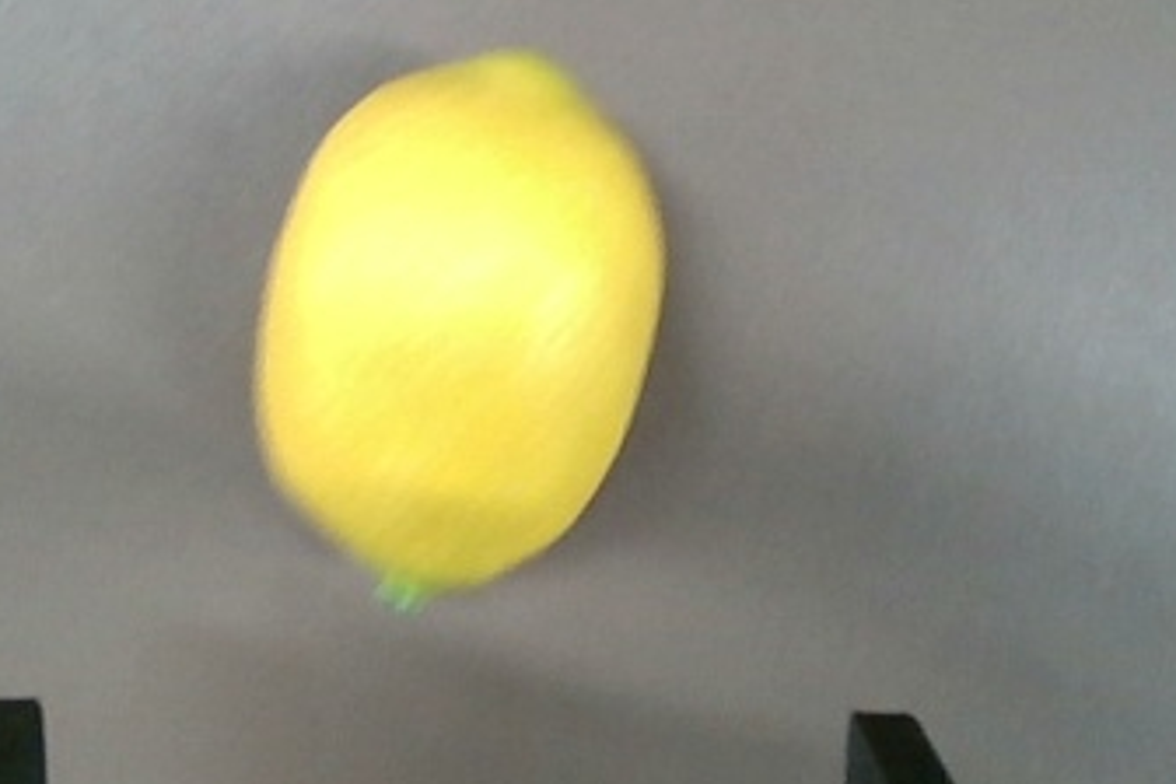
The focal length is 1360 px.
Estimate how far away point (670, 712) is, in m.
0.260
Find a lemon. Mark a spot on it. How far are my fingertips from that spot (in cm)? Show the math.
Where the fingertips would meet: at (447, 776), depth ≈ 16.4 cm
Lemon: at (463, 285), depth ≈ 19.0 cm
Ahead = object depth - fingertip depth = 19.0 - 16.4 = 2.6 cm
Right of the fingertips ≈ 0.1 cm
Down from the fingertips ≈ -5.9 cm
Total distance = sqrt(ahead^2 + right^2 + down^2) = sqrt(2.6^2 + 0.1^2 + (-5.9)^2) = 6.4 cm
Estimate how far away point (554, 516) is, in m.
0.211
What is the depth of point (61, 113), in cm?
24.7
